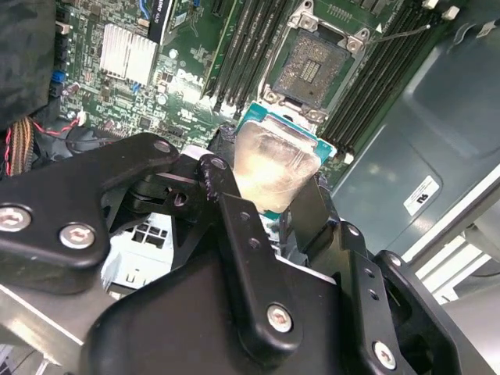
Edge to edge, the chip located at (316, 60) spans five centimetres.
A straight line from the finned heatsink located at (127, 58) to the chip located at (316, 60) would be seventeen centimetres long.
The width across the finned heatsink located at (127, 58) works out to four centimetres.
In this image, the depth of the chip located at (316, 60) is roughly twenty-eight centimetres.
